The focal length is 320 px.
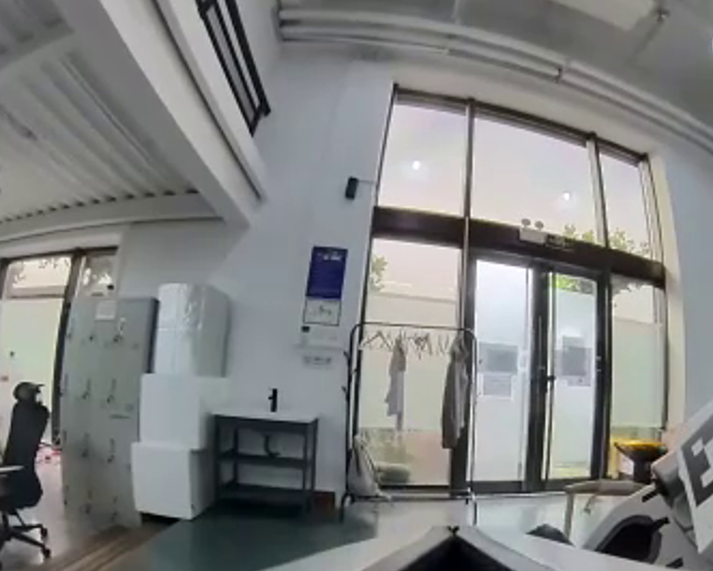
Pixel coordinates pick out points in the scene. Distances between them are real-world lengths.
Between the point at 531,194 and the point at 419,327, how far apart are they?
76.82 inches

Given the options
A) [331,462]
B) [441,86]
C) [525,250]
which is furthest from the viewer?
[441,86]

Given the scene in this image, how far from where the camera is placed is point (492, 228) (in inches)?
120.28

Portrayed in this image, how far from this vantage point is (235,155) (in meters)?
2.514

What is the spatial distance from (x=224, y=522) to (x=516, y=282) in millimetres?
3188

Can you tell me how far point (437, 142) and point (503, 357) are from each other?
7.756 ft

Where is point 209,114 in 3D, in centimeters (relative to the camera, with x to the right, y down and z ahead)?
(-96.7, -111.0, 210.2)

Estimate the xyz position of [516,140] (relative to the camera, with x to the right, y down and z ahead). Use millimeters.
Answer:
(1702, -1751, 3421)

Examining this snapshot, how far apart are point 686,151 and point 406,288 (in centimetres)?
433.5

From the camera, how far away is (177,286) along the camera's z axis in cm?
246.5

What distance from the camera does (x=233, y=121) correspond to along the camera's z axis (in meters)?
2.256

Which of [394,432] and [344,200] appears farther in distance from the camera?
[344,200]

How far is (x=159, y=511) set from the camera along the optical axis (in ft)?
6.138

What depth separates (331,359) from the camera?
2.564 meters

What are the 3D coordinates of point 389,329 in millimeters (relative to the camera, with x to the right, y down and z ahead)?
(276, 371, 2784)

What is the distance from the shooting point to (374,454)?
8.369ft

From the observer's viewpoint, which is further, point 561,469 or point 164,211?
point 164,211

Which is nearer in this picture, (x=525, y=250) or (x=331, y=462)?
(x=331, y=462)

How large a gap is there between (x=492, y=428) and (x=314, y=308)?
1890 mm

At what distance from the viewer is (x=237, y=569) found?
1322 millimetres

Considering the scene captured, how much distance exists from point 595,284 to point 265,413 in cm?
338.6

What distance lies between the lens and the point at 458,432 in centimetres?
206.6

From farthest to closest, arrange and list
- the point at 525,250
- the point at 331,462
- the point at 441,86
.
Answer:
the point at 441,86 > the point at 525,250 > the point at 331,462
